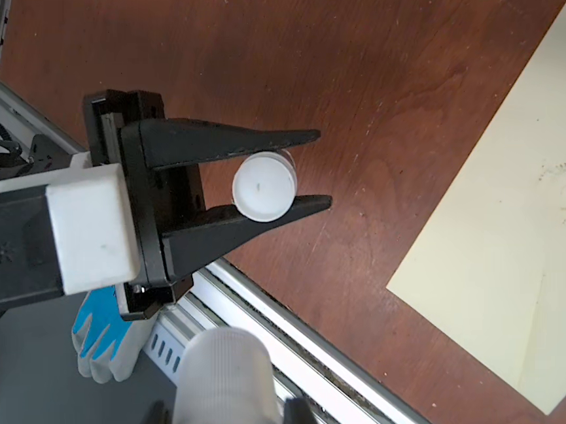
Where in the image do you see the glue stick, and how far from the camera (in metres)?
(262, 187), 0.181 metres

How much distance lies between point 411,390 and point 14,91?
560 mm

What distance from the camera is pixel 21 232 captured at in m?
0.127

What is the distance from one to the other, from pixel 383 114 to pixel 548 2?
10.9cm

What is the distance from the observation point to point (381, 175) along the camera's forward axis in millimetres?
327

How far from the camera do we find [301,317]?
1.210ft

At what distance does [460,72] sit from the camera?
0.296 meters

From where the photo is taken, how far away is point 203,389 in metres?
0.094

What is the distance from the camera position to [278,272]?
1.231 ft

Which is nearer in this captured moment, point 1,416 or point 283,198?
point 283,198

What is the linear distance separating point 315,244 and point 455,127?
5.08 inches

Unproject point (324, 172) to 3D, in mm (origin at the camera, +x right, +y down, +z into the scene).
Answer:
(29, -30, 347)

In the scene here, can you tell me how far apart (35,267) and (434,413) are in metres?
0.289

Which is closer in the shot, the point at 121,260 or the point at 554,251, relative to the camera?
the point at 121,260

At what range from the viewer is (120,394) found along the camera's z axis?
47.7cm

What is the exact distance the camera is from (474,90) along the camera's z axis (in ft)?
0.963

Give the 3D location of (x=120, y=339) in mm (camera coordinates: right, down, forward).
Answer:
(-165, 118, 433)

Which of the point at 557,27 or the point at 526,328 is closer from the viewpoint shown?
the point at 557,27
